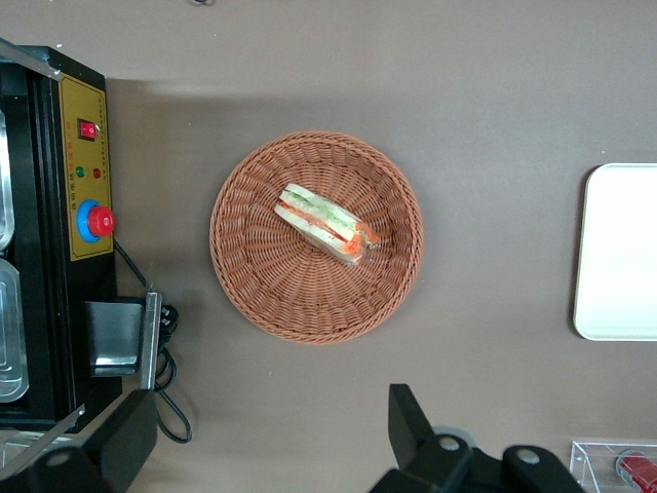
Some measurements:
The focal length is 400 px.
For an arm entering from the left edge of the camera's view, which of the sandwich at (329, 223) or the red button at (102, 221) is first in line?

the red button

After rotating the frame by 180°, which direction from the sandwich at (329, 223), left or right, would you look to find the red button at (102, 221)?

right

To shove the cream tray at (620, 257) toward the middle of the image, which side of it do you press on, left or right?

right

